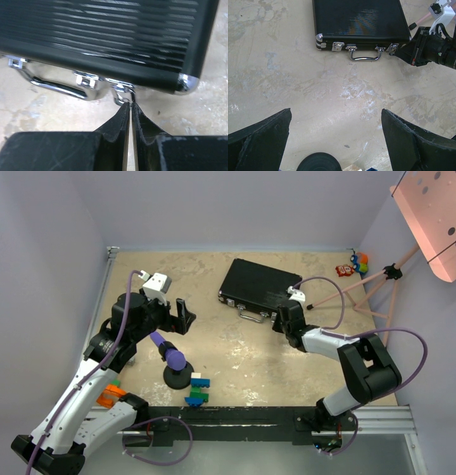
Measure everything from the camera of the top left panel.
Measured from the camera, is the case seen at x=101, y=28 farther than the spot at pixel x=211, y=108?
no

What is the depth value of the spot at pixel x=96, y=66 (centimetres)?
About 12.3 centimetres from the camera.

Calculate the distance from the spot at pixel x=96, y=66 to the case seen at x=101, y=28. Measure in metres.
0.029 metres or so.

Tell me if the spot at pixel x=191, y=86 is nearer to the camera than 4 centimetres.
no

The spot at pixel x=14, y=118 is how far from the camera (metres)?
About 0.239 metres.

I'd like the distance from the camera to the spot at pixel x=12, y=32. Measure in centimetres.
Maybe 15.3 centimetres.

